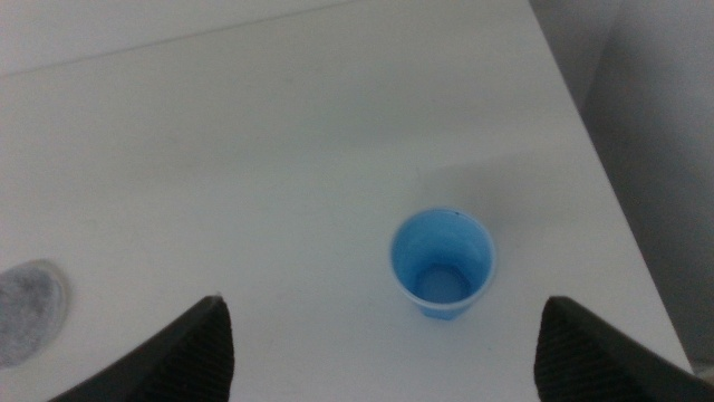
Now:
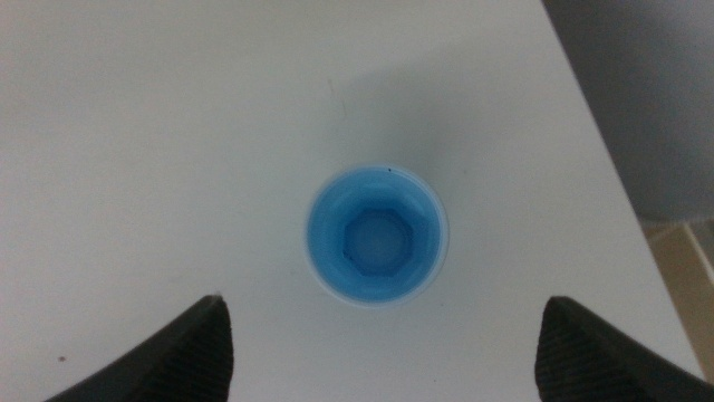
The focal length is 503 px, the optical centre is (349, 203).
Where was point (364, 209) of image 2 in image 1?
[433, 262]
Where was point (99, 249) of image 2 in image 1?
[230, 266]
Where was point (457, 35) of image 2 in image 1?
[519, 152]
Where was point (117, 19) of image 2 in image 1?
[277, 119]
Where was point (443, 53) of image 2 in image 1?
[507, 163]
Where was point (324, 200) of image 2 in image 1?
[406, 231]
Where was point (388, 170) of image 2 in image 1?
[456, 213]
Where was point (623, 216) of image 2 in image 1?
[649, 298]
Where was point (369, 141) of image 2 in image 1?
hidden
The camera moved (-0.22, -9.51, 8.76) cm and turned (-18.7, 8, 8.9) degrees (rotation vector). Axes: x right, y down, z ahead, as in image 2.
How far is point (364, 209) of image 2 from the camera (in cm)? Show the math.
Match in image 1: (433, 262)
Lens distortion: small
Corrected for the turn = (433, 262) rotated by (18.7, -8, -8.9) degrees = (358, 88)
Shift in y = 88 - 209 = -121 px
Pixels from centre = 88 - 203 = -115 px
Depth = (focal length * move down - pixels from centre * move ahead) / shift = (503 * (-9.51) - (-115) * 8.76) / (-121) = (-4783.53 - (-1007.4)) / (-121) = -3776.13 / (-121) = 31.2 cm
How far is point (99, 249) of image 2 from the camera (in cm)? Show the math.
Match in image 1: (230, 266)
Lens distortion: small
Corrected for the turn = (230, 266) rotated by (18.7, -8, -8.9) degrees = (150, 124)
Shift in y = 124 - 249 = -125 px
Pixels from centre = 124 - 203 = -79 px
Depth = (focal length * move down - pixels from centre * move ahead) / shift = (503 * (-9.51) - (-79) * 8.76) / (-125) = (-4783.53 - (-692.04)) / (-125) = -4091.49 / (-125) = 32.7 cm
